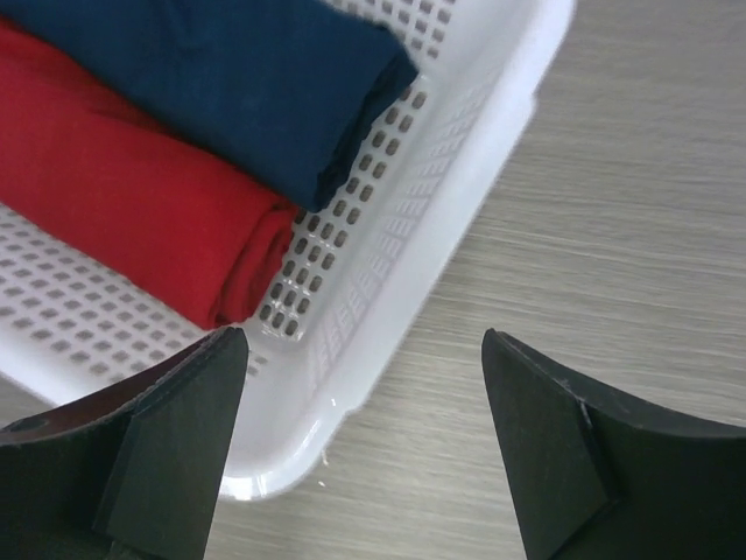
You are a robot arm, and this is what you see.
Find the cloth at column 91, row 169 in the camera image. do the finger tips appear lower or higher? In the camera image, the finger tips appear lower than the cloth at column 91, row 169.
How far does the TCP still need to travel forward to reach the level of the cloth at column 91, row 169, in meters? Only counting the approach direction, the cloth at column 91, row 169 is forward of the fingertip plane by 0.106 meters.
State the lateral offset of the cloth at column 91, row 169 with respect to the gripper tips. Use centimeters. Centering the tool tip on the cloth at column 91, row 169 calls for a sideways translation of 13.6 centimeters left.
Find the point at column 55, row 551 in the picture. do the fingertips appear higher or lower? In the picture, the fingertips appear higher than the point at column 55, row 551.
